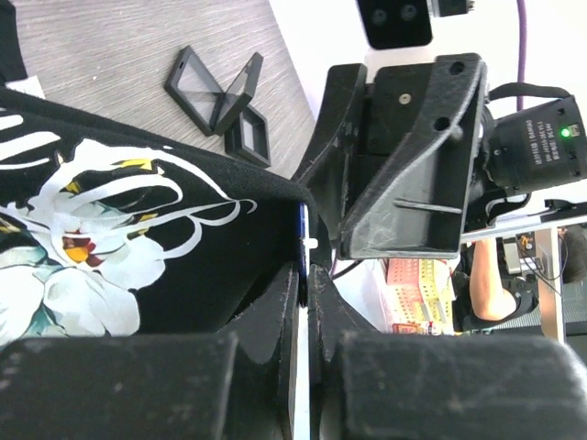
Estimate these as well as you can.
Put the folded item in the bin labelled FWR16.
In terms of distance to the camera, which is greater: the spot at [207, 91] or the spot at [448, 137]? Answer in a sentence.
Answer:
Of the spot at [207, 91] and the spot at [448, 137], the camera is farther from the spot at [207, 91].
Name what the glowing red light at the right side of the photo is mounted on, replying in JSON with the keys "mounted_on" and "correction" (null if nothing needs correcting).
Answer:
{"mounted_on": "a dark part of the other robot arm", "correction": "The light is green, not red."}
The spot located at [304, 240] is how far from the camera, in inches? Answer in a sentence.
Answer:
The spot located at [304, 240] appears at a camera distance of 5.5in.
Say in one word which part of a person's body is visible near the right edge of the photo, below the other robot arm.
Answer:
Arm
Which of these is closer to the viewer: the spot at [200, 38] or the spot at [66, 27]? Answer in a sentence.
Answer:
Comparing the spot at [200, 38] with the spot at [66, 27], the nearer to the camera is the spot at [66, 27].
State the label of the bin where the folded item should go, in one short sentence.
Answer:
The folded item should go in the bin labelled FWR16.
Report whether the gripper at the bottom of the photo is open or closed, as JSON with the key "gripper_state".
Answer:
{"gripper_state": "closed"}
